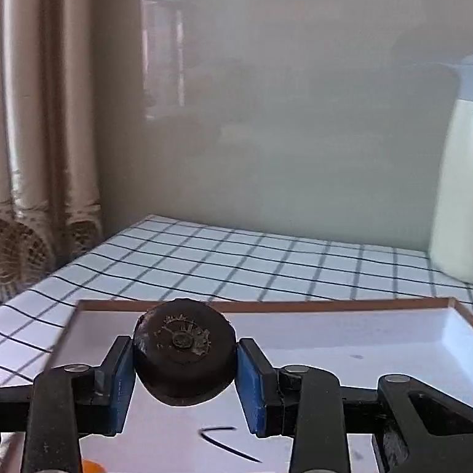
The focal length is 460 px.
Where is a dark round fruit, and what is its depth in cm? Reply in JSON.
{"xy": [184, 358], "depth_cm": 13.0}
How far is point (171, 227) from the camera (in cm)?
70.1
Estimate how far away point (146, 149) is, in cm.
74.4
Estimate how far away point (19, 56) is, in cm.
61.6
